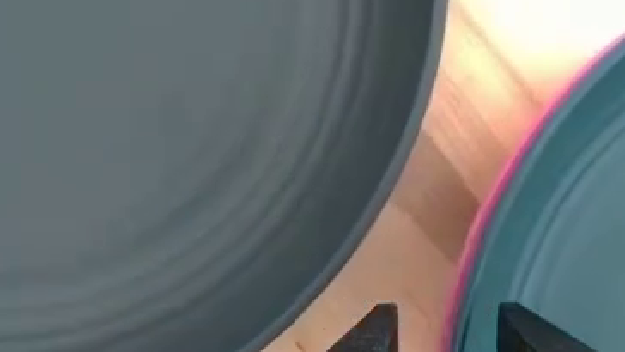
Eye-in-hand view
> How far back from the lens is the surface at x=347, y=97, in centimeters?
12.7 cm.
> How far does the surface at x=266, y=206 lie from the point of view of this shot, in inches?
5.0 in.
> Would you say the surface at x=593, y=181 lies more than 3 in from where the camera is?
Yes.
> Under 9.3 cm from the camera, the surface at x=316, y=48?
No.
